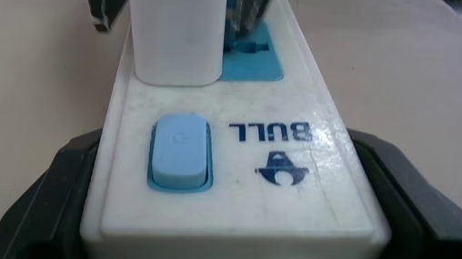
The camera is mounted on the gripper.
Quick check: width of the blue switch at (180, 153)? roughly 13 mm
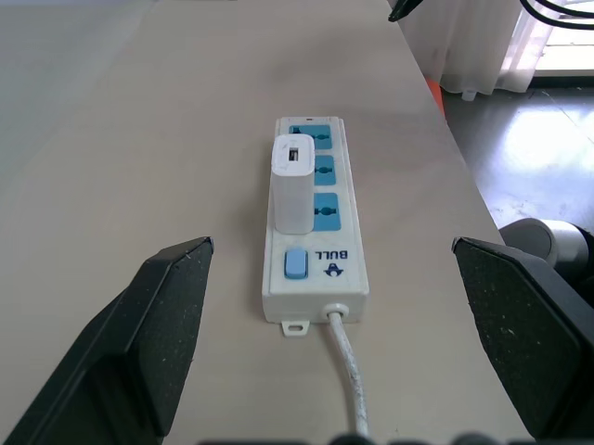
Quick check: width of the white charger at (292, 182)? roughly 23 mm
